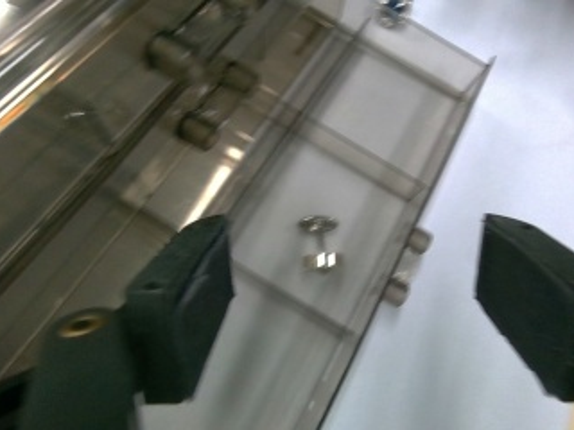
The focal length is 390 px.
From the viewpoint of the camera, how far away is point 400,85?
0.680ft

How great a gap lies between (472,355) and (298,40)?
0.584ft

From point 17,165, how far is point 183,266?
0.039m

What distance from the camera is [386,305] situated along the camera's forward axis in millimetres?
165

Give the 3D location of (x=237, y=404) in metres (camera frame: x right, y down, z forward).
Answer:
(-0.018, 0.071, 0.147)

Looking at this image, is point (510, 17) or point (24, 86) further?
point (510, 17)

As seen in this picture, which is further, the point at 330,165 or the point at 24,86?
the point at 330,165

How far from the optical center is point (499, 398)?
15.6cm

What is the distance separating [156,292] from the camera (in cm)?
6.4

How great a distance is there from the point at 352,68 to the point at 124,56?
14.4 centimetres

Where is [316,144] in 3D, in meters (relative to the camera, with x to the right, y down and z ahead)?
(0.015, -0.034, 0.189)

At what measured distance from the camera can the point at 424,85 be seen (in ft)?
0.686

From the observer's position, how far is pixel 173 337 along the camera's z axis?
0.211 feet

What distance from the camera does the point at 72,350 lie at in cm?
6.2

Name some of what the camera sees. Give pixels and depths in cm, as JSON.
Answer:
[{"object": "inner cufflink", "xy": [321, 262], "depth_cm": 16.2}]

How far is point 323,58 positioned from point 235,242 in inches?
4.40

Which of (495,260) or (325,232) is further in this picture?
(325,232)

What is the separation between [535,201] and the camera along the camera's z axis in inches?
7.51
